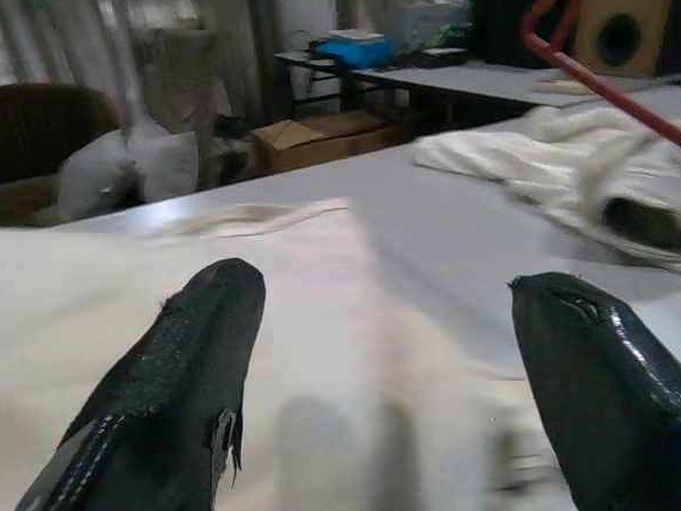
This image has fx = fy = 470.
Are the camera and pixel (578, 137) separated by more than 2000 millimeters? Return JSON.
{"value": false}
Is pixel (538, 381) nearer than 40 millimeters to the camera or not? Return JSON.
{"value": false}
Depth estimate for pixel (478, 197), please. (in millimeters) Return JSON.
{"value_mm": 549}
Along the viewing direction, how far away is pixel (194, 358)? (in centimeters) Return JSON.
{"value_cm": 6.5}
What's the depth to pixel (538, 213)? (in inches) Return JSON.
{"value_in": 19.7}
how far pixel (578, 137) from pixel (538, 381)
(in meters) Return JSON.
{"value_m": 0.688}
